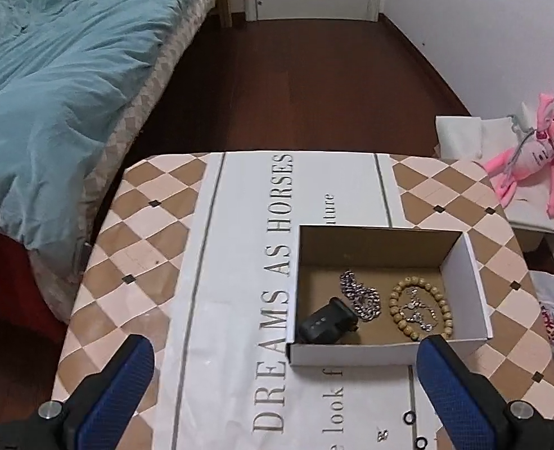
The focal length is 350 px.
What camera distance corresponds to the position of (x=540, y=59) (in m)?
0.727

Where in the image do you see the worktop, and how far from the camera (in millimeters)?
[225, 308], 356 millimeters

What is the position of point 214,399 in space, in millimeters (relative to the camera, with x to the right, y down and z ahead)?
(-61, 166, 295)

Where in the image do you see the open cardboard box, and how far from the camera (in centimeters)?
(391, 291), 36.0 centimeters

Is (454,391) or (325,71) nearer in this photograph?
(454,391)

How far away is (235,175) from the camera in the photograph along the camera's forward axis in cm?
48.1

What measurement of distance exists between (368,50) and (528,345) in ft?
6.275

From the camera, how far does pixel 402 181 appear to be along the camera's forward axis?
0.467 meters

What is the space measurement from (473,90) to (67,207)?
142.3 cm

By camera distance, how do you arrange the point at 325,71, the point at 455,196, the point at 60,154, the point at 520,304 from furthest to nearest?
the point at 325,71
the point at 455,196
the point at 60,154
the point at 520,304

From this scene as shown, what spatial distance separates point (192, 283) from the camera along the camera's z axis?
0.376 metres

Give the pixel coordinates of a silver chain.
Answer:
(361, 294)

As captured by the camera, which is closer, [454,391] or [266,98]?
[454,391]

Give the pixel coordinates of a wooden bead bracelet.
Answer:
[419,308]

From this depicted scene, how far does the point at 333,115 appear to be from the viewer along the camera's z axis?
1349mm

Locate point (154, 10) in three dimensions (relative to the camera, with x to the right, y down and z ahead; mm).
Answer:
(-326, -573, 750)

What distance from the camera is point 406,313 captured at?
0.342m

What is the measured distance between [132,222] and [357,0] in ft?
7.723

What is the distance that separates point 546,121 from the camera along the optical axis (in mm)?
691

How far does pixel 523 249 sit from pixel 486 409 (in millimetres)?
984

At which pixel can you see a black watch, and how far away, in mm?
[326, 322], 278 mm

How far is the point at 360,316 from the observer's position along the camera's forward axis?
341 mm
